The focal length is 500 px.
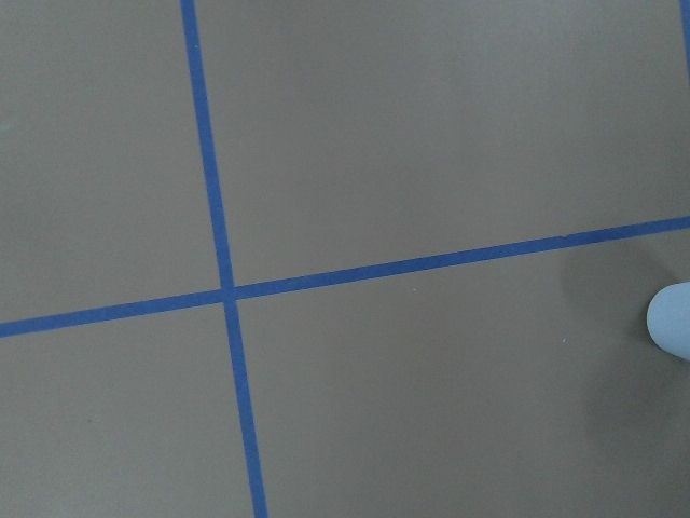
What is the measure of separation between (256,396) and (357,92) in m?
0.240

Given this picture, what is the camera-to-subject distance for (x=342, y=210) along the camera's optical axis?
37.8 cm

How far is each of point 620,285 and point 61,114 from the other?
0.445 m

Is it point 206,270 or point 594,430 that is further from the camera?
point 594,430

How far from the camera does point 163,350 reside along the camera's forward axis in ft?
1.194

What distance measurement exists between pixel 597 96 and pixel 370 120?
0.617 feet

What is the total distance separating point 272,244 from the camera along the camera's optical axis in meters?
0.372

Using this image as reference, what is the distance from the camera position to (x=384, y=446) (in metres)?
0.384

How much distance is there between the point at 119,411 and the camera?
361 millimetres

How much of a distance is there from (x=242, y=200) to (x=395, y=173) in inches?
4.61

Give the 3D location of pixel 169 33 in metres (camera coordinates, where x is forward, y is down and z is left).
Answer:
(0.361, -0.164, 0.127)

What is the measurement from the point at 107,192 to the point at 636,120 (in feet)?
1.365

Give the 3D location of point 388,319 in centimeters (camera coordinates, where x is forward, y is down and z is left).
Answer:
(38.3, 4.5, -3.3)

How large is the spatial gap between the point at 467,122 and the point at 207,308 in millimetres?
243

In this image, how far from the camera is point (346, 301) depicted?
379mm

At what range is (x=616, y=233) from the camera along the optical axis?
40.6 cm

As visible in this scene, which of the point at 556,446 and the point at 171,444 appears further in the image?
the point at 556,446

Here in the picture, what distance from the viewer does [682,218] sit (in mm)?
413

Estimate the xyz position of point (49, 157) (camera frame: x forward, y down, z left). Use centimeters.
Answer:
(35.2, -7.3, 20.9)

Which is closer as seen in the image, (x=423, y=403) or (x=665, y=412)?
(x=423, y=403)

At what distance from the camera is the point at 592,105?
0.402 m
